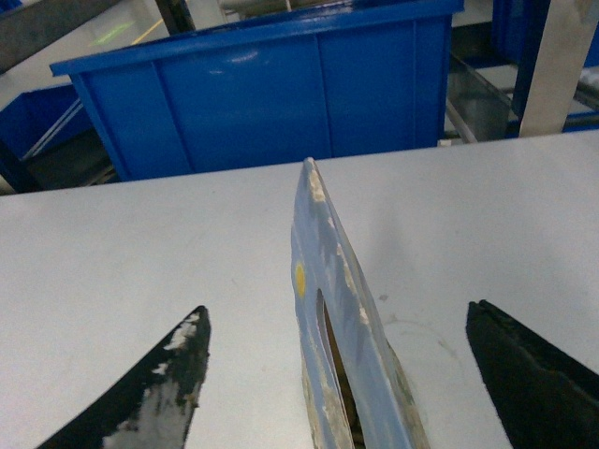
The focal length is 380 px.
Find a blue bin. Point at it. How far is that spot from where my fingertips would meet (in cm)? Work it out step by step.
Where the fingertips would meet: at (340, 318), depth ~ 10.0 cm
Blue bin: at (282, 89), depth ~ 42.7 cm
Forward = object depth - fingertip depth = 42.7 - 10.0 = 32.7 cm
Right of the fingertips ~ -3.8 cm
Down from the fingertips ~ -18.6 cm
Distance = sqrt(forward**2 + right**2 + down**2) = sqrt(32.7**2 + (-3.8)**2 + (-18.6)**2) = 37.8 cm
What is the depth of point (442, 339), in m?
0.236
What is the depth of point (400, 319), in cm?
25.1
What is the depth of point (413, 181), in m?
0.347
